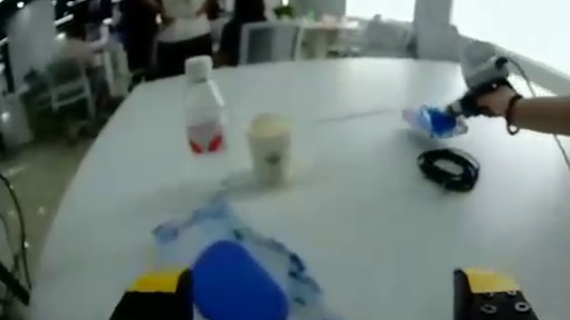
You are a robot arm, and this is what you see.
In a re-render with exponential distance fog, which would show stronger contrast, the paper cup or the blue packet near [254, 298]? The blue packet.
A scanner reads this picture one horizontal line at a time, beginning with the bottom line. Which of the blue packet near [254, 298] or the paper cup does it reach first? The blue packet.
